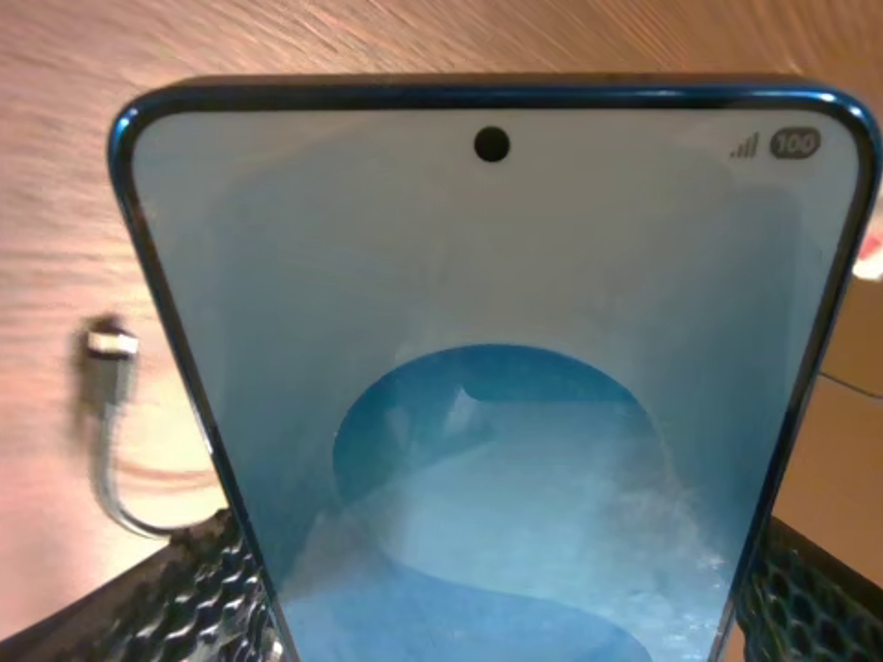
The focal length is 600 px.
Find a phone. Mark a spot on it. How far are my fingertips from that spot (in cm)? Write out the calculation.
Where the fingertips would meet: pixel (508, 543), depth ~ 9.5 cm
Phone: pixel (499, 274), depth ~ 6.8 cm
Forward = object depth - fingertip depth = 6.8 - 9.5 = -2.7 cm
Right of the fingertips ~ -0.1 cm
Down from the fingertips ~ -4.0 cm
Straight-line distance = sqrt(forward**2 + right**2 + down**2) = sqrt((-2.7)**2 + (-0.1)**2 + (-4.0)**2) = 4.8 cm
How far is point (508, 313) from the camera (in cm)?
7.0
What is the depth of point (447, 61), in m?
0.152
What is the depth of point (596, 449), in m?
0.079
